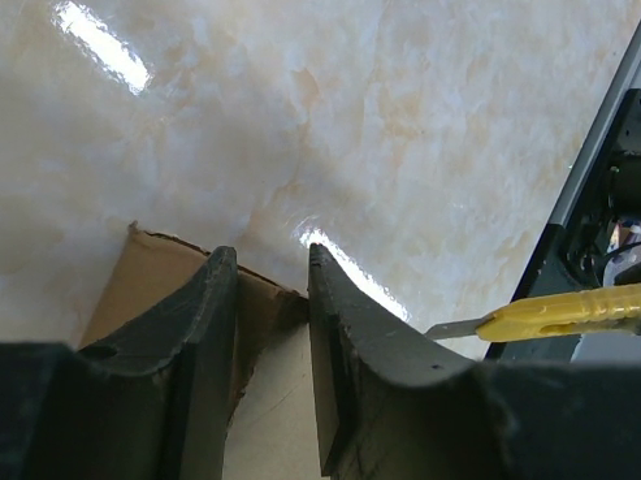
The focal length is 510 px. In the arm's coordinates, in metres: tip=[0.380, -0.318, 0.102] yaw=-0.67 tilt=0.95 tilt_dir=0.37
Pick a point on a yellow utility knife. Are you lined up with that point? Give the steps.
Yellow utility knife: pixel (619, 308)
Spot straight below the gripper: (155, 221)
Offset right in the picture ≈ 0.078 m
Offset up in the picture ≈ -0.013 m
Picture right, in the arm's axes = (cos(yaw), sin(yaw)) = (cos(-0.67), sin(-0.67)) = (0.784, -0.621)
Picture up, in the arm's axes = (-sin(yaw), cos(yaw)) = (0.621, 0.784)
Move = offset right · picture right + offset up · picture up = 0.078 · (0.784, -0.621) + (-0.013) · (0.621, 0.784) = (0.053, -0.059) m
Target = tip + move = (0.380, -0.318) + (0.053, -0.059) = (0.433, -0.377) m
Distance to move = √(0.053² + (-0.059)²) = 0.079 m
Lined up (within 0.02 m)? 0.079 ≥ 0.02, so no
